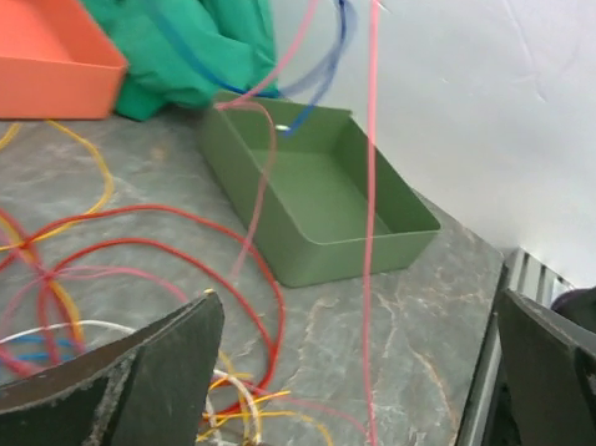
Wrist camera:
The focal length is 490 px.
> Can you tell me whether moving the gripper 10 cm forward would leave its fingertips short of the orange tray located at (26, 65)? (yes/no)
Yes.
> Spatially speaking, is the orange tray located at (26, 65) on the right-hand side of the gripper? (yes/no)
No.
> Find the green tray located at (292, 237) in the image. Is the orange tray located at (26, 65) to the right or left of it?
Left.
